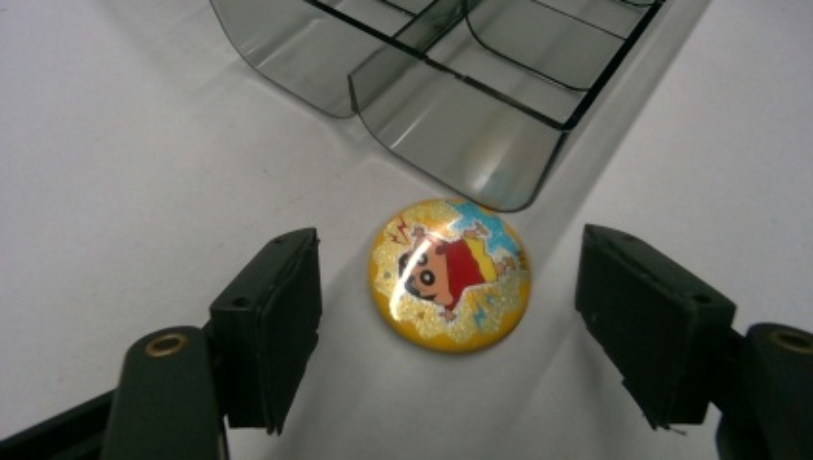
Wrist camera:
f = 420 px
Question: If I'm looking through this camera, how far away is the round badge near 449,273?
[A] 5.6 cm
[B] 11.1 cm
[C] 21.9 cm
[D] 43.2 cm
Answer: B

Question: To pick up the round badge near 449,273, how wide is it across?
[A] 2.0 cm
[B] 4.2 cm
Answer: B

